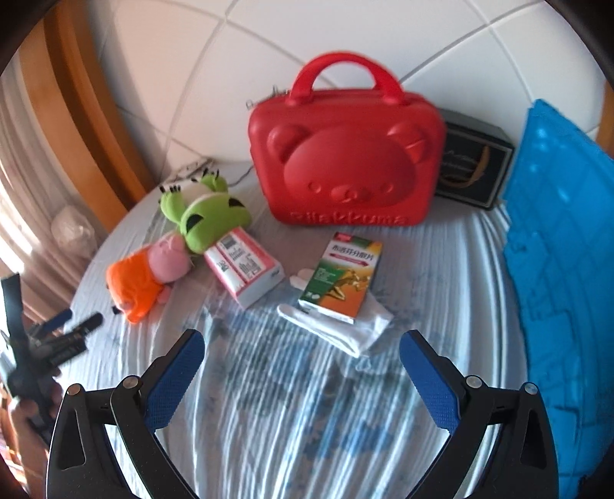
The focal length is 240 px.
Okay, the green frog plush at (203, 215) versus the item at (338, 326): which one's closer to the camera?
item at (338, 326)
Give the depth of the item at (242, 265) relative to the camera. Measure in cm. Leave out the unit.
32.6
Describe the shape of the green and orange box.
It is a flat rectangular box.
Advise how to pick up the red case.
Grip it by the handle on top and lift it upright.
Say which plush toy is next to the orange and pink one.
The green plush toy is next to it.
